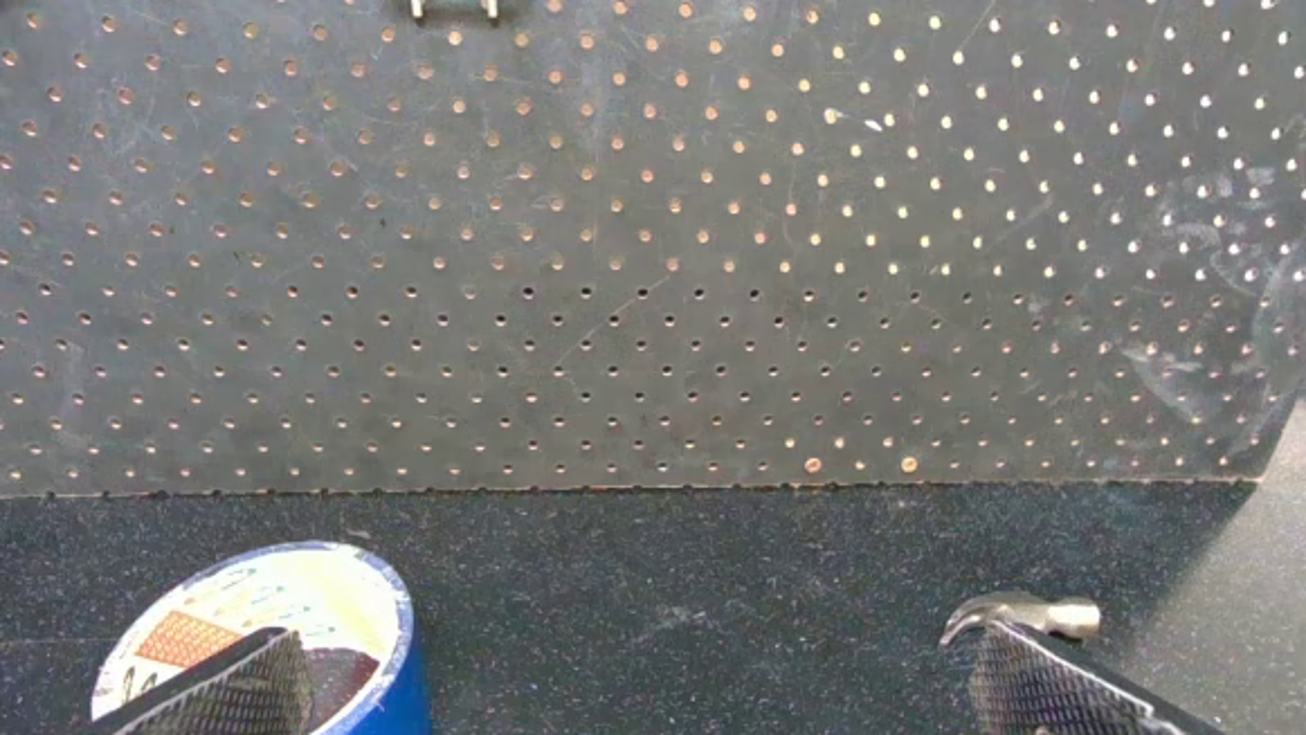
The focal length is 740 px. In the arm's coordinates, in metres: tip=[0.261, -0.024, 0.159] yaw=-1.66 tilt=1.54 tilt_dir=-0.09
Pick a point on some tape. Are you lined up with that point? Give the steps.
Tape: pixel (338, 594)
Where the gripper would land, going straight down: below the image
Gap right in the image: about -0.107 m
Gap up in the image: about 0.122 m
Image right, in the arm's axes = (cos(yaw), sin(yaw)) = (cos(-1.66), sin(-1.66)) = (-0.089, -0.996)
Image up, in the arm's axes = (-sin(yaw), cos(yaw)) = (0.996, -0.089)
Move = gap right * image right + gap up * image up = -0.107 * (-0.089, -0.996) + 0.122 * (0.996, -0.089) = (0.131, 0.096) m
Goal = tip + move = (0.261, -0.024) + (0.131, 0.096) = (0.392, 0.072) m
Length of the move = sqrt(0.131^2 + 0.096^2) = 0.162 m
Lined up (within 0.02 m)? 0.162 >= 0.02, so no
